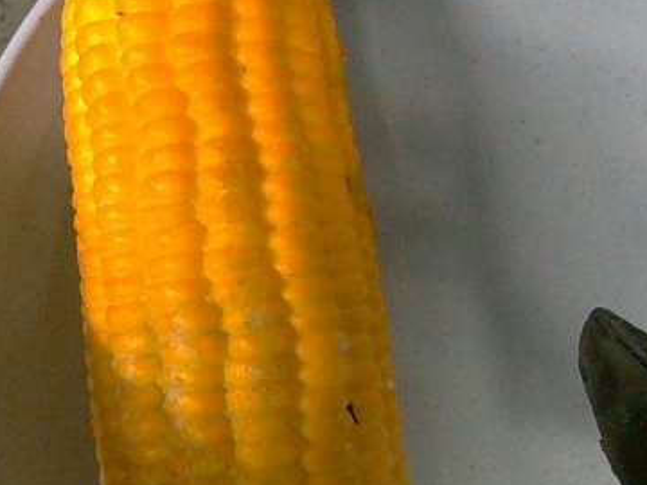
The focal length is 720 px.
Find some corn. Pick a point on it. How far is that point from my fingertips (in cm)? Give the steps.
Where the fingertips would meet: at (279, 332), depth ≈ 10.0 cm
Corn: at (245, 406), depth ≈ 9.1 cm
Forward = object depth − fingertip depth = 9.1 − 10.0 = -0.9 cm
Right of the fingertips ≈ -0.5 cm
Down from the fingertips ≈ 0.7 cm
Straight-line distance = √(forward² + right² + down²) = √((-0.9)² + (-0.5)² + 0.7²) = 1.2 cm
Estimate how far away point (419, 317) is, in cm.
13.8
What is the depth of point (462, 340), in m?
0.137
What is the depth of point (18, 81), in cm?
12.7
